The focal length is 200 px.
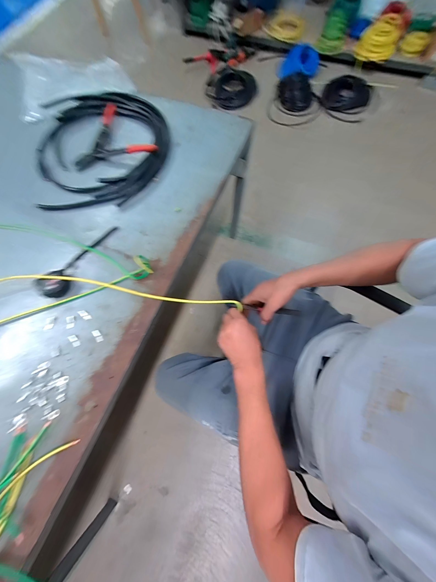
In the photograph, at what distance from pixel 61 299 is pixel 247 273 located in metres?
0.50

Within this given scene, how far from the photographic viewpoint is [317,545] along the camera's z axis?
0.22m

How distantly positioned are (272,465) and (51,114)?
44.05 inches

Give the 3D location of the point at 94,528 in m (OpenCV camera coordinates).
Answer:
(-0.458, 0.882, 0.743)

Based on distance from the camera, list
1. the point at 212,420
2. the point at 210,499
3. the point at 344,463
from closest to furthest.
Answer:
the point at 344,463 → the point at 212,420 → the point at 210,499

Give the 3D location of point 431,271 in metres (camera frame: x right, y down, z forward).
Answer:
(0.321, -0.030, 0.301)

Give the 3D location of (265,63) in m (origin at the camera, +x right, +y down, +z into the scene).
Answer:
(0.419, -2.022, 1.779)

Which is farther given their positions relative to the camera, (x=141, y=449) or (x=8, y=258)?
(x=141, y=449)

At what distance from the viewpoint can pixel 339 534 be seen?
229 mm

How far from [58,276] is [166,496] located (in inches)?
39.41

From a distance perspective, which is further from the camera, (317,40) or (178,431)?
(317,40)

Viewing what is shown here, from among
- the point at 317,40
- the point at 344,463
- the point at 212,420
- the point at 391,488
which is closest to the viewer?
the point at 391,488

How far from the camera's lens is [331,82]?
1624 mm

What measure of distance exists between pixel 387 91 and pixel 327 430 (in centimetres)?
253.6

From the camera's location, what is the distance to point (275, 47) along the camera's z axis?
1774 millimetres

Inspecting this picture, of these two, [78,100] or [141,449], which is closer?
[78,100]

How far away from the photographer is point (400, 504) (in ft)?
0.58

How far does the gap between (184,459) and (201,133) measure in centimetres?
129.9

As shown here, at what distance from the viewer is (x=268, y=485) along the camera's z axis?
304 millimetres

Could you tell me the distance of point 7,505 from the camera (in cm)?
35.3

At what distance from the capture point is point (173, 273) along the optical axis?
19.58 inches

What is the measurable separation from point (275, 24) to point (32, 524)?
3115mm

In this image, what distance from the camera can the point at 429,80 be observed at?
1.61 m
